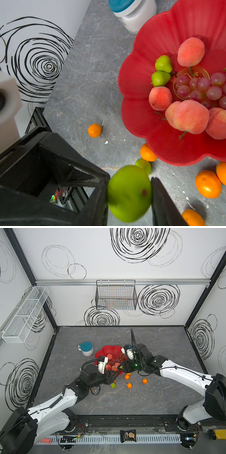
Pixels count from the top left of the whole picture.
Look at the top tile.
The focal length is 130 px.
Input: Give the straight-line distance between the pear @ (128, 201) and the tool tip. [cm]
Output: 2.1 centimeters
